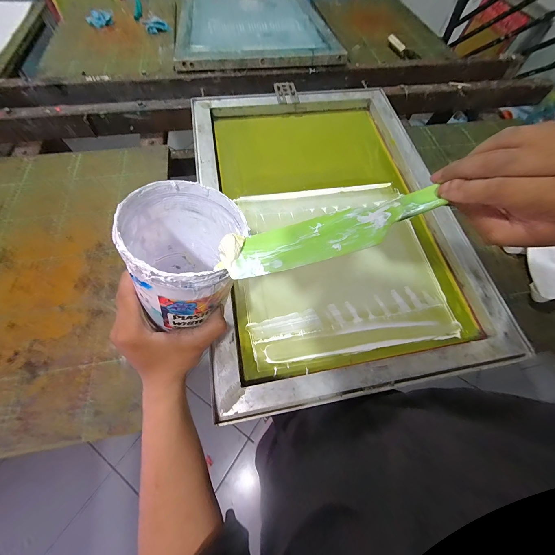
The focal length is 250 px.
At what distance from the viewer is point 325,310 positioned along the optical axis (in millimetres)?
405

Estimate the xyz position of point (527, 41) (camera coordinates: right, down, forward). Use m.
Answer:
(1.700, -1.603, 1.688)

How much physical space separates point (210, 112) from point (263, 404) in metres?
0.604

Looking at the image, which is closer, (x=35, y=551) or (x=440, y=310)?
(x=440, y=310)

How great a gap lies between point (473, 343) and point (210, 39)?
0.970 metres

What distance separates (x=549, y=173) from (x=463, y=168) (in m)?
0.041

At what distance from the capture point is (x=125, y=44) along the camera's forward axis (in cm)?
82.2

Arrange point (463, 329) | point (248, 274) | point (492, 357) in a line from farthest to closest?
point (463, 329)
point (492, 357)
point (248, 274)

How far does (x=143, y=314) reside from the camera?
0.226 meters

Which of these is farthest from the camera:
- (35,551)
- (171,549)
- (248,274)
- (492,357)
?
(35,551)

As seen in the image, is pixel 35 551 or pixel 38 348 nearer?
pixel 38 348

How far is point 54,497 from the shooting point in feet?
3.189

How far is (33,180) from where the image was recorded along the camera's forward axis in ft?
1.717

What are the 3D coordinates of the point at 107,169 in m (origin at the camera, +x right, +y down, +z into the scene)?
(-0.376, -0.239, 0.550)

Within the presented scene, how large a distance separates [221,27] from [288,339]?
959mm

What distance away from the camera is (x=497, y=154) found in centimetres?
15.1

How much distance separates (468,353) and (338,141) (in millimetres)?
498

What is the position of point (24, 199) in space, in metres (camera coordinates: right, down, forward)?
(-0.506, -0.156, 0.497)

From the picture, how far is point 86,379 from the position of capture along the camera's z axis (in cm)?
36.1

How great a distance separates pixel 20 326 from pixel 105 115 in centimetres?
49.8

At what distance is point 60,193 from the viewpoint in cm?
51.5

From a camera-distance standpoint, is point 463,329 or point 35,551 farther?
point 35,551

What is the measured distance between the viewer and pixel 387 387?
34.5cm
